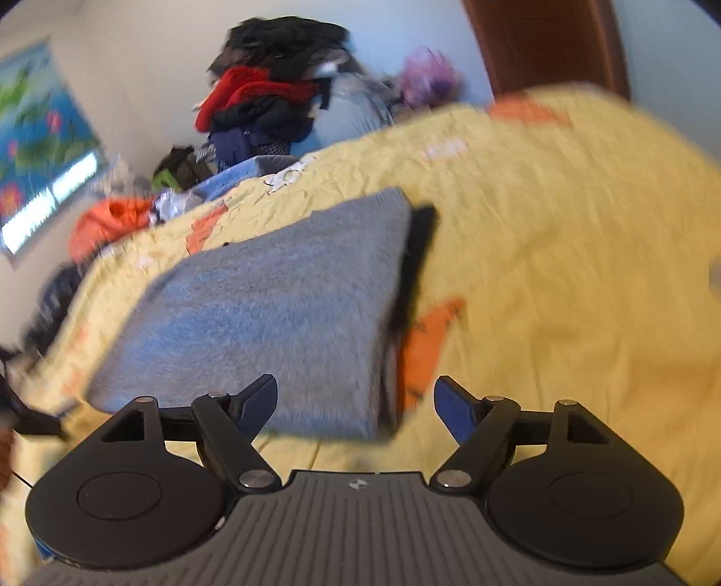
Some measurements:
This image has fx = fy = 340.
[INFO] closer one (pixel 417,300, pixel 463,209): pixel 417,300
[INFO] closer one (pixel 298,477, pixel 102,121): pixel 298,477
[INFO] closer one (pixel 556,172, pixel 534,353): pixel 534,353
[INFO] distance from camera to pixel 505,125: 0.383 m
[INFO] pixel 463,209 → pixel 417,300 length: 0.115 m
